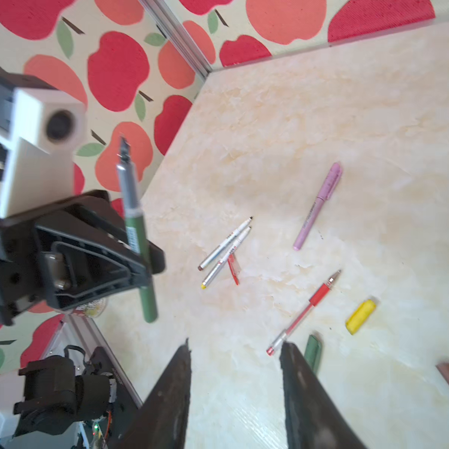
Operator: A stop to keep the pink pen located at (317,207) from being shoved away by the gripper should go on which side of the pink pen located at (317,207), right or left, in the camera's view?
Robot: right
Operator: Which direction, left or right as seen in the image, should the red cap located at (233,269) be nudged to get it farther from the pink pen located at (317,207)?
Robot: left
